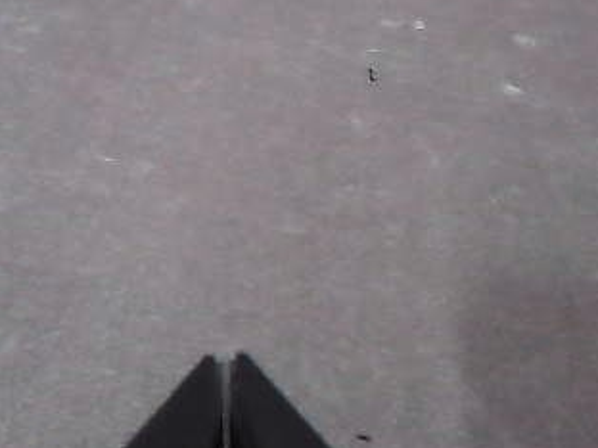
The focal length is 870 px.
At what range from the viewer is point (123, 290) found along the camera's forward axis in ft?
1.021

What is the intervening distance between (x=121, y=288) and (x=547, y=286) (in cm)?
16.7

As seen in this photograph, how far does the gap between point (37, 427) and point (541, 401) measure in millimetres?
165

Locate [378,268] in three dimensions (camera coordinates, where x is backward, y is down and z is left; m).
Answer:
(-0.346, 0.017, -0.031)

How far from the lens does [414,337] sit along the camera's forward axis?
0.318m

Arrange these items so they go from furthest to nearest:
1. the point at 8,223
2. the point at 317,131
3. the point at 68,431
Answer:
1. the point at 317,131
2. the point at 8,223
3. the point at 68,431

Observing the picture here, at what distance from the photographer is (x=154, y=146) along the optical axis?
39.0 centimetres

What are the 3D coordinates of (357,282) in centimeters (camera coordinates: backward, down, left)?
(-33.8, 2.2, -2.2)

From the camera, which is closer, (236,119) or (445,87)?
(236,119)

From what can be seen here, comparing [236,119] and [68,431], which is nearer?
[68,431]

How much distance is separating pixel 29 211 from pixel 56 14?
187 millimetres

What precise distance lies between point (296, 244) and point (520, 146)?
6.06 inches

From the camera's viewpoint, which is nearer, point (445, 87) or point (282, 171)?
point (282, 171)

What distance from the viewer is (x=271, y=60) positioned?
1.569 feet

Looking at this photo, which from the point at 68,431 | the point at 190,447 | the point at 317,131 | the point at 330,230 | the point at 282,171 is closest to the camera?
the point at 190,447

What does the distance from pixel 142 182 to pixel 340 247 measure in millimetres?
88

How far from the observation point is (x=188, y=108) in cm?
42.2

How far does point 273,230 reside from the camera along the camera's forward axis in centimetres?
35.4

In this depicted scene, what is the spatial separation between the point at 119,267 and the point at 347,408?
0.099 meters

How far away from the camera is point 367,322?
0.321 m

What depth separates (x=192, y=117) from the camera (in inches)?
16.31

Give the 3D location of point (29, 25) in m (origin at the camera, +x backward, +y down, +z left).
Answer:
(-0.465, -0.109, 0.148)

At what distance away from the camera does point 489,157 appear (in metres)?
0.431
